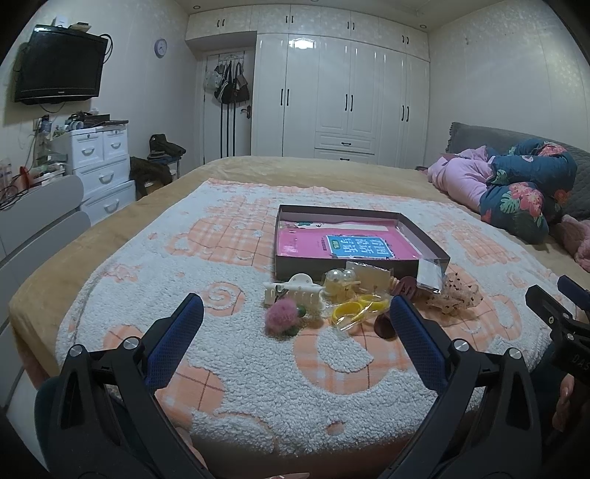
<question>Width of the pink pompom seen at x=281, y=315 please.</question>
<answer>3.4cm</answer>
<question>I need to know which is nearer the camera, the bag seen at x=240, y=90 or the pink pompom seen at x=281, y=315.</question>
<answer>the pink pompom</answer>
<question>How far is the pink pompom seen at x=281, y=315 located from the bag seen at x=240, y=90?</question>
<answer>340.9cm</answer>
